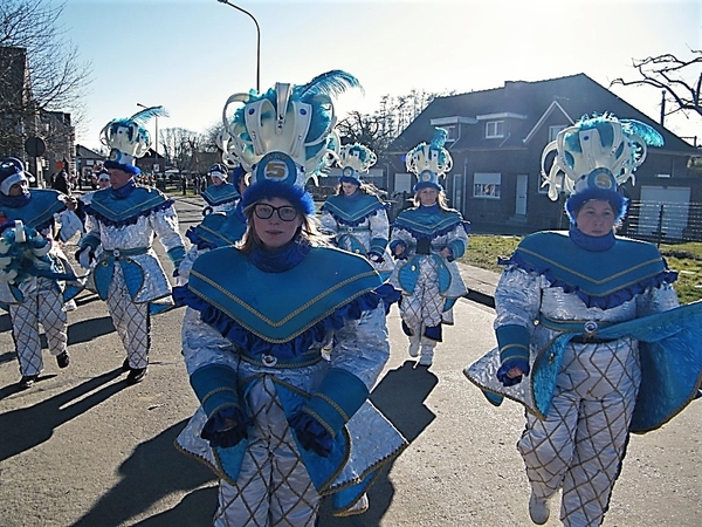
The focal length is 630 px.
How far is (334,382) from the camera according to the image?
2416 millimetres

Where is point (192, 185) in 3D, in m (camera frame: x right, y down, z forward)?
(-15.43, -7.57, 61.53)

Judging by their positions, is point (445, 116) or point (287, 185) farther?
point (445, 116)

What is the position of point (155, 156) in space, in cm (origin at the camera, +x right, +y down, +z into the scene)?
(-1848, -1010, 5962)

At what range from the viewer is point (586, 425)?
10.5ft

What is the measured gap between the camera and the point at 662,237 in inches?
784

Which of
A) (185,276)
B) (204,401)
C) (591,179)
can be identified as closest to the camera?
(204,401)

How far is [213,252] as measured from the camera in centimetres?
271

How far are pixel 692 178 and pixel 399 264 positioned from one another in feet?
64.0

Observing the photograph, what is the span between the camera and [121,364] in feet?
21.9

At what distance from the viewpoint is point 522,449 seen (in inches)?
131

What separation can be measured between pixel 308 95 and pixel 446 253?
12.0 ft

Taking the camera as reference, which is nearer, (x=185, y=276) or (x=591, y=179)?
(x=591, y=179)

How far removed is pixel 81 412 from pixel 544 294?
156 inches

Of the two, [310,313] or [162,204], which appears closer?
[310,313]

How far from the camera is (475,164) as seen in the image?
102ft

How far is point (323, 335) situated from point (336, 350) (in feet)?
0.38

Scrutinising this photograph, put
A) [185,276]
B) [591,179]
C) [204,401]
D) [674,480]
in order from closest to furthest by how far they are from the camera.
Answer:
[204,401] < [591,179] < [674,480] < [185,276]

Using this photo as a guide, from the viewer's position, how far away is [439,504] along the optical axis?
12.7 feet

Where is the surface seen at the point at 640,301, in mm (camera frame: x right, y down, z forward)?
(1525, 200, 3330)

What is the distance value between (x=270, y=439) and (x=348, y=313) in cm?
59

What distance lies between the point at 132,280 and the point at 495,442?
3.39 meters

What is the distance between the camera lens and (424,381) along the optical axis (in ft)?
20.5
